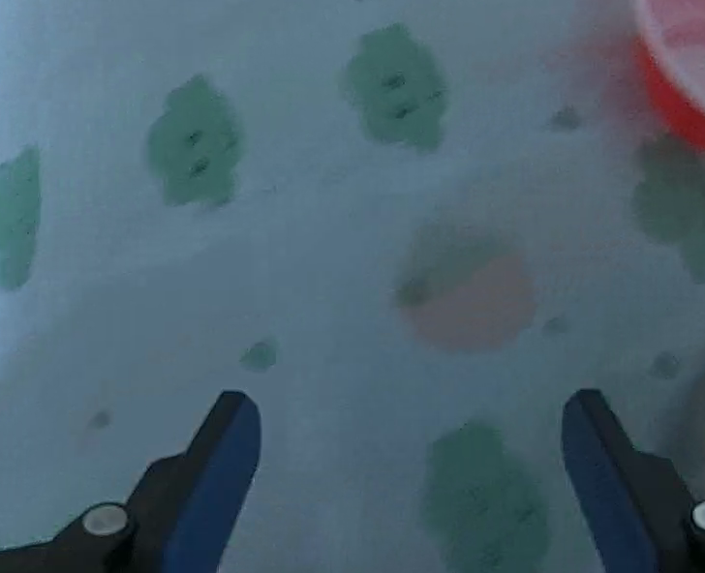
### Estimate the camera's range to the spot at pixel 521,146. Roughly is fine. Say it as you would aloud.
nine inches

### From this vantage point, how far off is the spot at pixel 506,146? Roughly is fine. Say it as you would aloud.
nine inches

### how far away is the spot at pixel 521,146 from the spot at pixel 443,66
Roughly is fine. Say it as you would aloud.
two inches

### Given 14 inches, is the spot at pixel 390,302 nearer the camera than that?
yes

